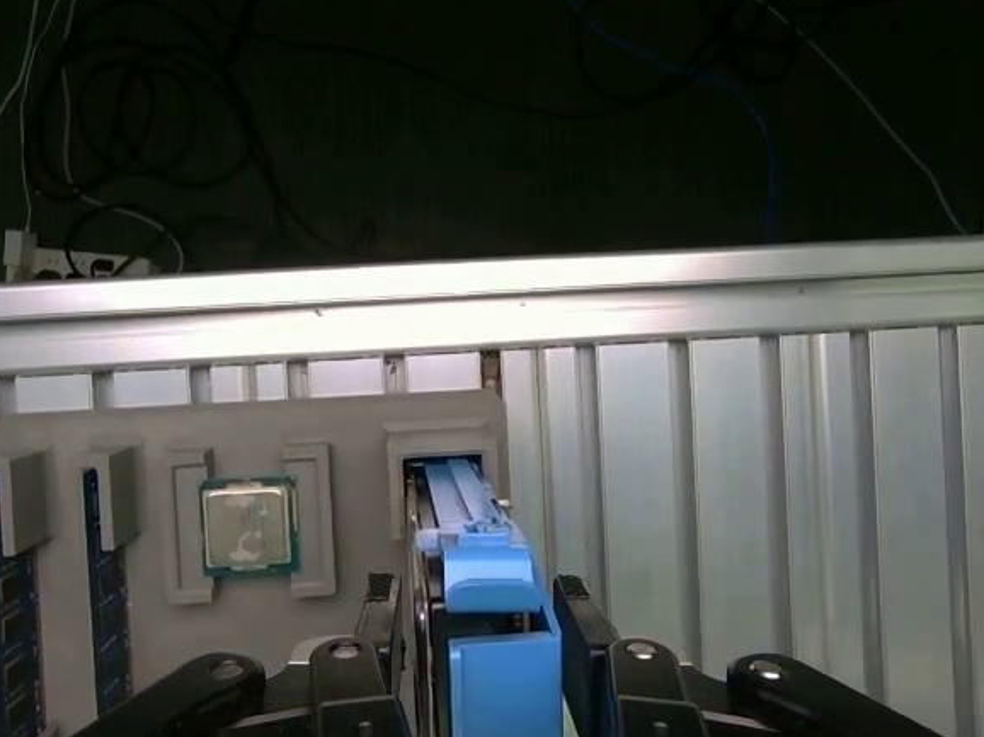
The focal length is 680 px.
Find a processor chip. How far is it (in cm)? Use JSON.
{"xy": [249, 538], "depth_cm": 25.6}
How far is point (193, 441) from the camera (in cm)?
26.6
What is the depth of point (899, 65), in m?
1.134
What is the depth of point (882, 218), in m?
1.136
